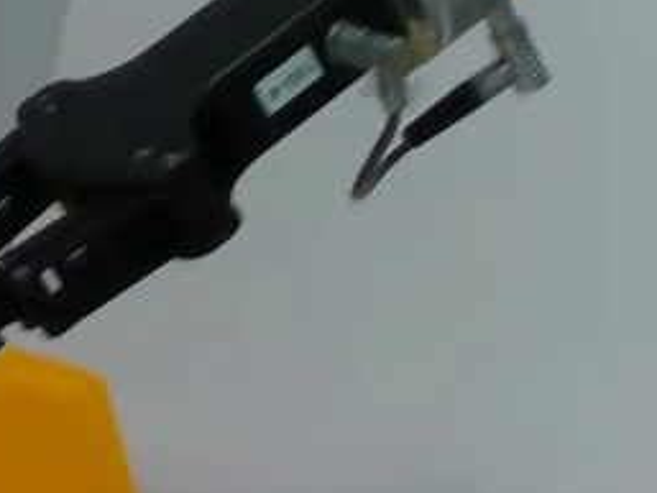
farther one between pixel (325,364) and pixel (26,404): pixel (325,364)
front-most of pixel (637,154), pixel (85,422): pixel (85,422)
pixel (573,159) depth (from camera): 84.2 cm
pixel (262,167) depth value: 86.8 cm
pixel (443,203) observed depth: 85.3 cm
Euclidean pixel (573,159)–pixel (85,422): 36.6 cm
